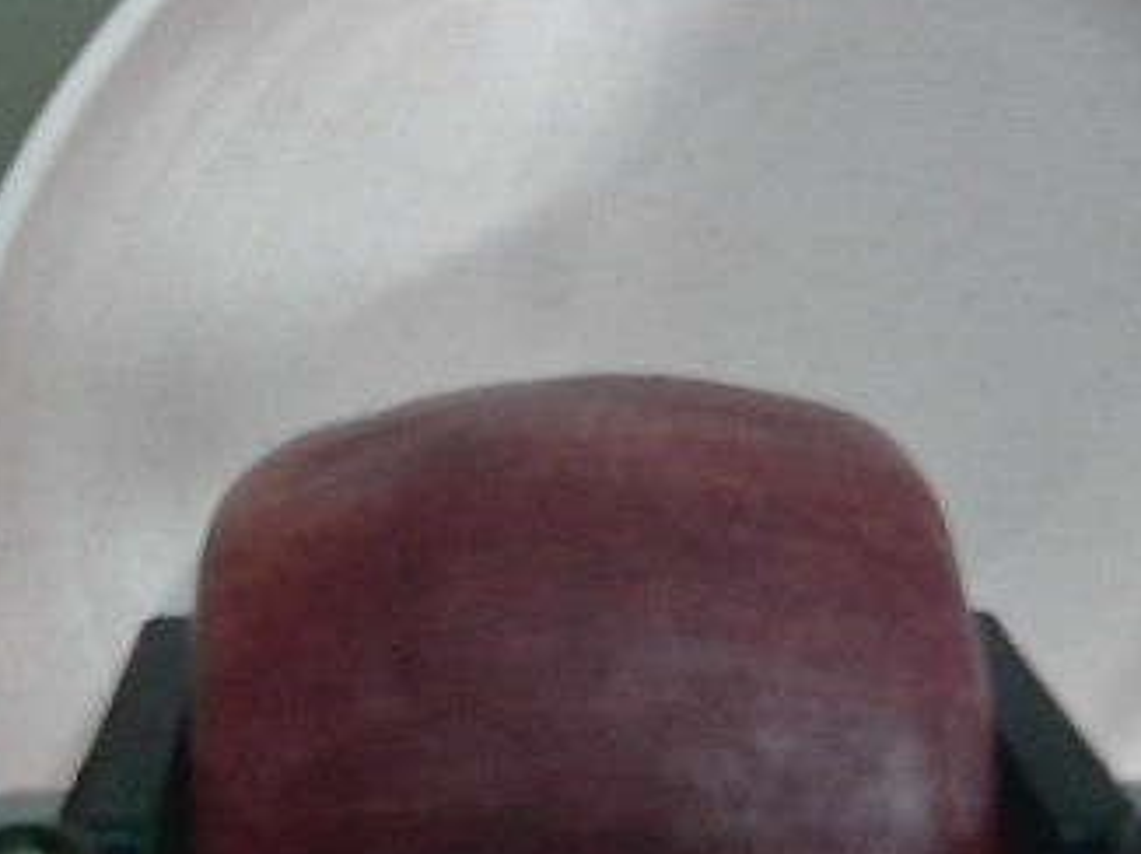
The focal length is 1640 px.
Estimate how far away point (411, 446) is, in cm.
13.5
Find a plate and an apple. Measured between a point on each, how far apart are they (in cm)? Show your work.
Plate: pixel (967, 22), depth ≈ 18.2 cm
Apple: pixel (596, 768), depth ≈ 11.6 cm
Offset across the image ≈ 7.9 cm
Depth offset = 18.2 - 11.6 = 6.6 cm
Total distance = √(offset across the image² + depth offset²) = √(7.9² + 6.6²) = 10.3 cm
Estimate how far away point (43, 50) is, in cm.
17.7
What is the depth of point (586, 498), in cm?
12.6
